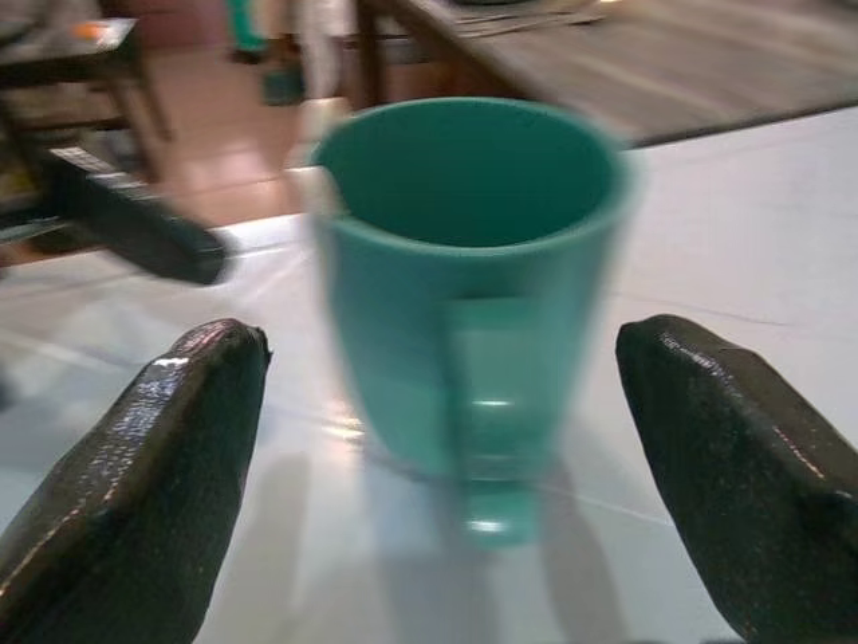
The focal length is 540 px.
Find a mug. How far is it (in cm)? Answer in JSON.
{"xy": [469, 275], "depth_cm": 9.5}
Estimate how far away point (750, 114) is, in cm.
37.5
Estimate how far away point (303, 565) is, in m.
0.153
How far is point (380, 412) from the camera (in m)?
0.136
